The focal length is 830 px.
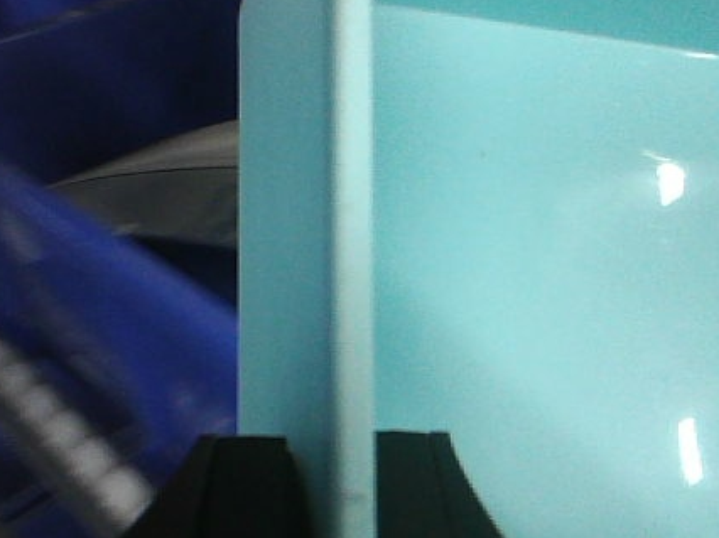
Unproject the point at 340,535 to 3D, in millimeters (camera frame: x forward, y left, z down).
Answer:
(90, 2, 28)

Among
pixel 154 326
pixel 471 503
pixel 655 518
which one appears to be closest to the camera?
pixel 471 503

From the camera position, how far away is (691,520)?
0.20 metres

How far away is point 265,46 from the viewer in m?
0.17

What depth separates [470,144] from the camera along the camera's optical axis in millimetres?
220

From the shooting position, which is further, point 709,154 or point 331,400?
point 709,154

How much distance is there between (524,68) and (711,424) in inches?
4.07

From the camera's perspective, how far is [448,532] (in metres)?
0.09

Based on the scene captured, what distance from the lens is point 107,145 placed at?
724 millimetres

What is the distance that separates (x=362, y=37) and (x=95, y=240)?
1.058 ft

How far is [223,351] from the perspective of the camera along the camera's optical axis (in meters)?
0.36

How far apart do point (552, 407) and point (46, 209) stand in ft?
1.03

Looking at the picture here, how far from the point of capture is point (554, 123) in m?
0.23

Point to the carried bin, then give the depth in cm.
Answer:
(598, 304), 21.7 cm

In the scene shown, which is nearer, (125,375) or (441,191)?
(441,191)

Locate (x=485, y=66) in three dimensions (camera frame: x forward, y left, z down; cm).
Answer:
(22.8, -3.4, -5.5)

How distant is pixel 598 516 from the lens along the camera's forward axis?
0.20 meters

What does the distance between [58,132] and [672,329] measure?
58.4 cm
